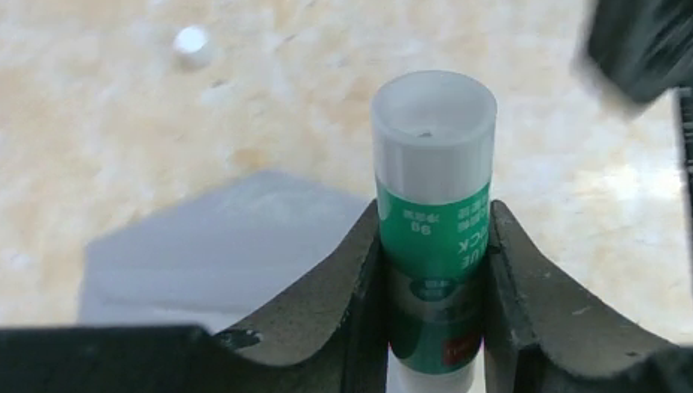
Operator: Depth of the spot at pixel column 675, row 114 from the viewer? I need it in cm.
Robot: 39.4 cm
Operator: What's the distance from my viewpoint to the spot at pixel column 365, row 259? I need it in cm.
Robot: 11.0 cm
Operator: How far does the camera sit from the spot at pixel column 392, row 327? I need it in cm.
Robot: 13.0 cm
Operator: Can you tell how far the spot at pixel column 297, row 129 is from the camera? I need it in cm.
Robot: 42.4 cm
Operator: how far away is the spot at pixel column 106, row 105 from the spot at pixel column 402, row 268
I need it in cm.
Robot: 37.6 cm
